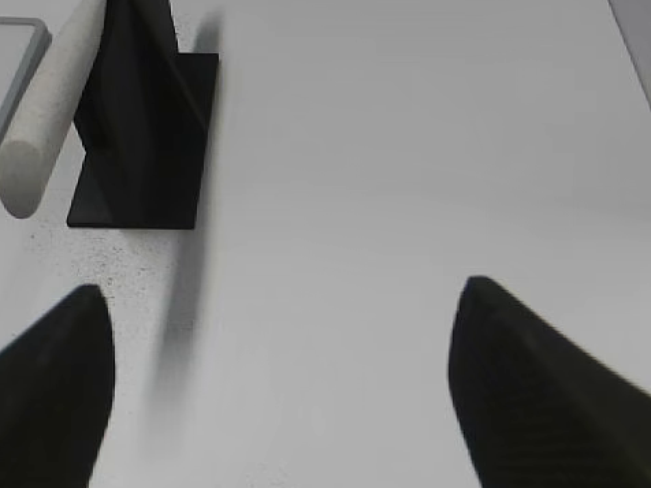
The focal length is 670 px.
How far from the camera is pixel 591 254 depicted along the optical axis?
1.322 feet

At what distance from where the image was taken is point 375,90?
47.0 cm

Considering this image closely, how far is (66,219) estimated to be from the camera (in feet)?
1.33

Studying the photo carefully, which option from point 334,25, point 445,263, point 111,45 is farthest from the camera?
point 334,25

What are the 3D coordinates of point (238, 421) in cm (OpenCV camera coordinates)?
(-4.4, 8.9, 34.4)

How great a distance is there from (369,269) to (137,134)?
15.5 cm

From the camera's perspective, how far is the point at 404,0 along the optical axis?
0.52 metres

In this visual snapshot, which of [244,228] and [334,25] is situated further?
[334,25]

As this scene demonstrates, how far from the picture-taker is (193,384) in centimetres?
35.3

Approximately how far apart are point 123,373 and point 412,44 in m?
0.31

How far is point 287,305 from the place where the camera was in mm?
379

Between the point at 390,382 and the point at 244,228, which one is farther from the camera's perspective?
the point at 244,228

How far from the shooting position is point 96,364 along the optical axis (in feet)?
0.35

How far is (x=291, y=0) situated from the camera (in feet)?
1.71

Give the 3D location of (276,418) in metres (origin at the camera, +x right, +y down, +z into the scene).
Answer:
(-0.025, 0.088, 0.345)

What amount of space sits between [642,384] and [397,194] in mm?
167

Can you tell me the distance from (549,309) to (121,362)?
235 millimetres
